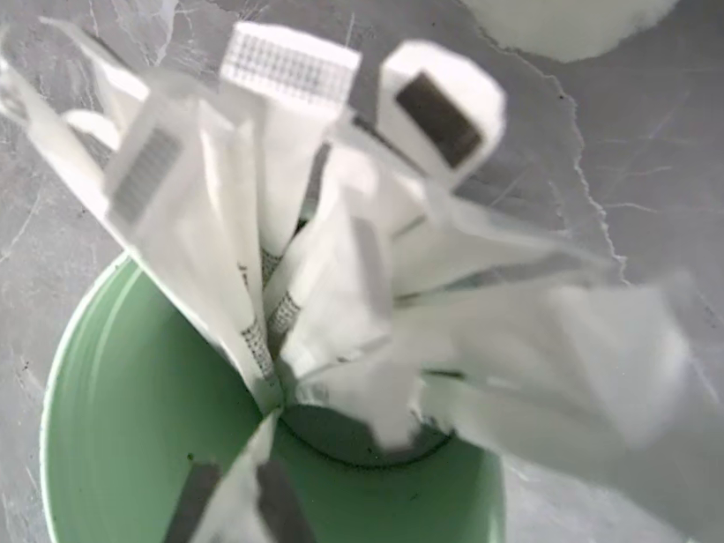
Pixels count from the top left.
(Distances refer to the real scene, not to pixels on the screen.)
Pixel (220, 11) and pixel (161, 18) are 0.033 meters apart.
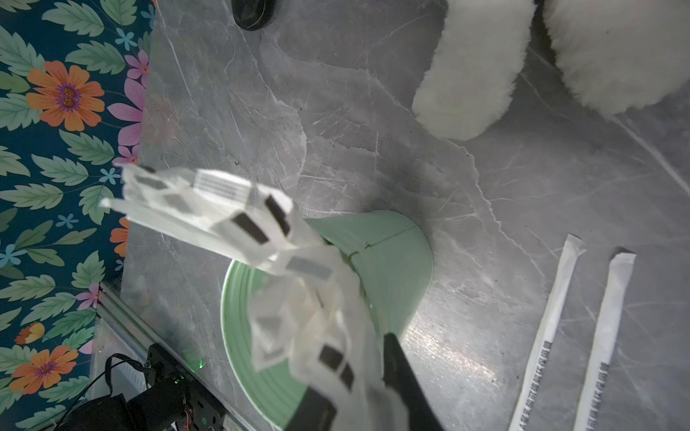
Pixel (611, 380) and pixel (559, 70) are 0.237 meters apart.
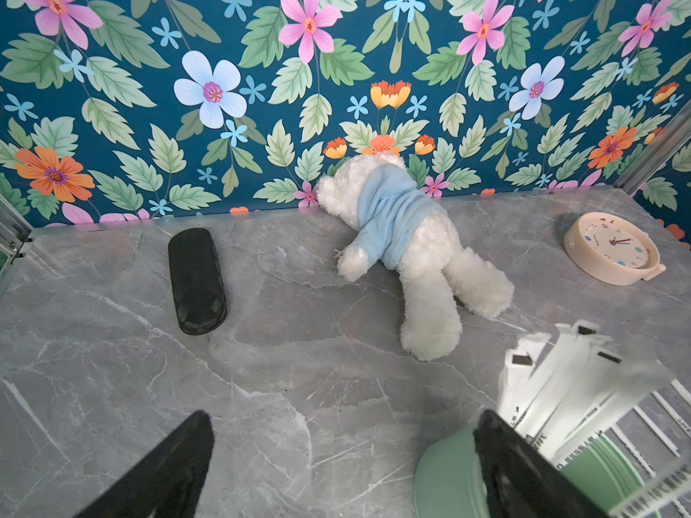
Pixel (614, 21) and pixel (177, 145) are 0.651 meters apart.
